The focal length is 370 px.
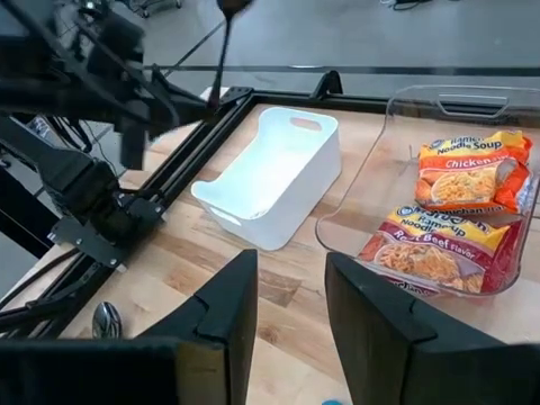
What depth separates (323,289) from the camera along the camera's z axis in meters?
0.433

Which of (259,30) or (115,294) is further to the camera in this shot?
(259,30)

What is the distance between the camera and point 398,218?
41.4cm

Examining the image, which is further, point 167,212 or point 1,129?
point 167,212

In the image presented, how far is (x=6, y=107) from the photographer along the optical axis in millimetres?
321

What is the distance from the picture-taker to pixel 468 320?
361 mm

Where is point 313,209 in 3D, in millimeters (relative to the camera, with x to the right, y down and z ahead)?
(61, 10, 521)

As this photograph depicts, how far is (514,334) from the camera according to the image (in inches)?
13.44

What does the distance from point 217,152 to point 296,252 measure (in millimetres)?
293

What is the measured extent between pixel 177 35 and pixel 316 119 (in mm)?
3866

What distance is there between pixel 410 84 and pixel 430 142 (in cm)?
172.8

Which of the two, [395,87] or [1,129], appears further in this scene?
[395,87]

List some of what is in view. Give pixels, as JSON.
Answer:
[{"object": "clear bin", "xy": [383, 158]}]

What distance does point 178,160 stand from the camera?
69.1 cm

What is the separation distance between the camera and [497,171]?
1.324 ft

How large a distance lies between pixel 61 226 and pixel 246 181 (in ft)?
1.132

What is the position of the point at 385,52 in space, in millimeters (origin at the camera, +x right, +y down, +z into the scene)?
(735, -960, 2359)

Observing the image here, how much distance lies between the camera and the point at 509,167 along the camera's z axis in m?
0.408
